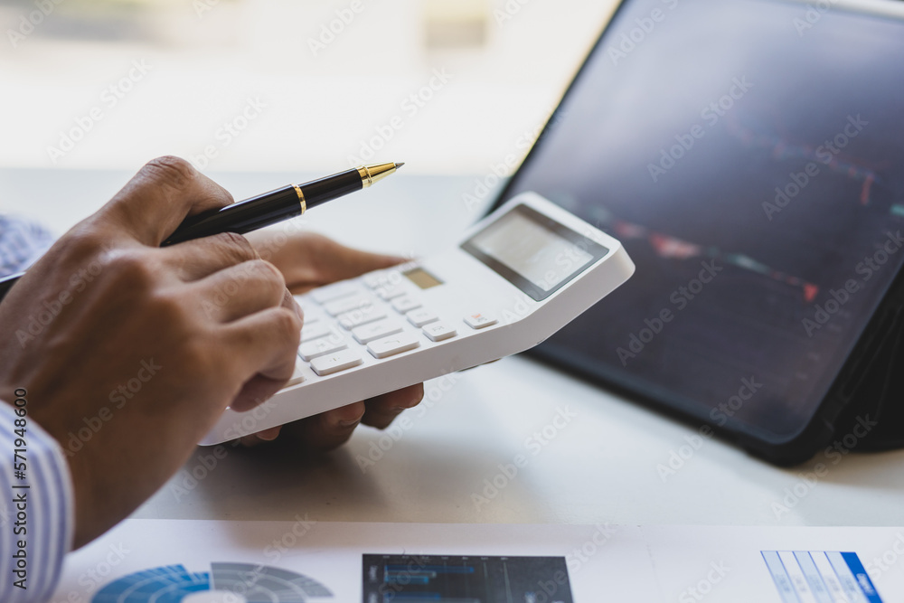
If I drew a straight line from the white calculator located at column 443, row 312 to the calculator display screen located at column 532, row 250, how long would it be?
about 4.3 cm
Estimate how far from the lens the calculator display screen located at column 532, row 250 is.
about 39.6 cm
